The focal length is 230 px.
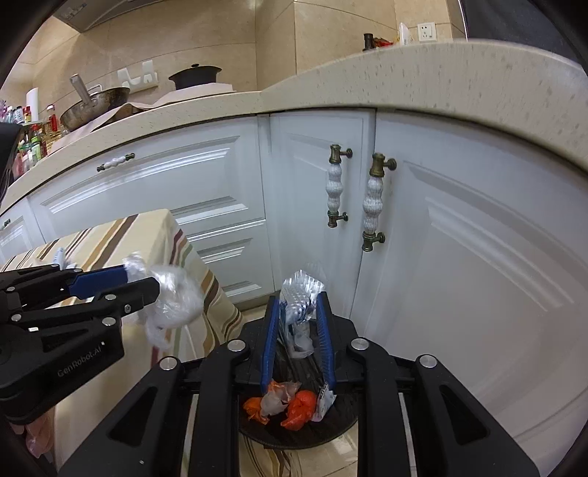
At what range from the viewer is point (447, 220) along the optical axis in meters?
0.17

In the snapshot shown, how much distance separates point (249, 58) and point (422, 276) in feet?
3.92

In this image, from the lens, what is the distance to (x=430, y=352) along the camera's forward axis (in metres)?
0.21

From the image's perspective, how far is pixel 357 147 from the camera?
256 millimetres

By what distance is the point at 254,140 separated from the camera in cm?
55.1

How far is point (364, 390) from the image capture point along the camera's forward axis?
0.186 feet

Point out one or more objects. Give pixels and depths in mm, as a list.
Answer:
- silvery textured wrapper (300, 294): 135 mm

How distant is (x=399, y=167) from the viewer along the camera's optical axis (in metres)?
0.21

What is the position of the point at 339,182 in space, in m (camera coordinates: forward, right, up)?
(0.283, 0.055, 0.084)

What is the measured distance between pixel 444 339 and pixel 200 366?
24.0 cm

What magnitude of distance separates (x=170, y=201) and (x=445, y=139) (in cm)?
61.2

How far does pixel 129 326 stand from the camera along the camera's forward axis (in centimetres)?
16.8

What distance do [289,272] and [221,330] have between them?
0.946ft

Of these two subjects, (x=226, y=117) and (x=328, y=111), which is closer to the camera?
(x=328, y=111)

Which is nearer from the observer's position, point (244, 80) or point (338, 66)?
point (338, 66)

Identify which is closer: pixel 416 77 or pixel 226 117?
pixel 416 77

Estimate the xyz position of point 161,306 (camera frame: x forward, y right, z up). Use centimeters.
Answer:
(14.4, -10.2, -4.5)

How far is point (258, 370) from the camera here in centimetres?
6.9
